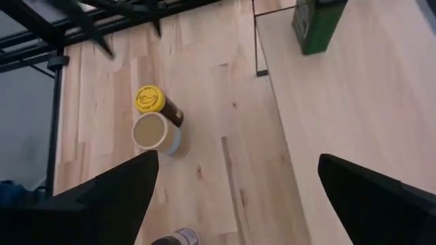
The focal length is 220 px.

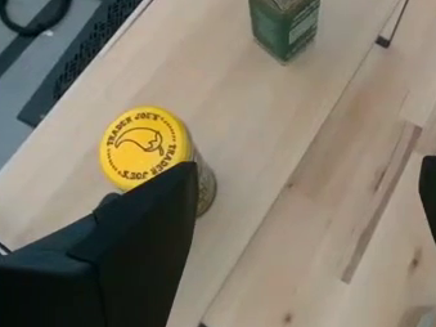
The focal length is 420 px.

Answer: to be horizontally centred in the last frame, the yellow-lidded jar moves right.
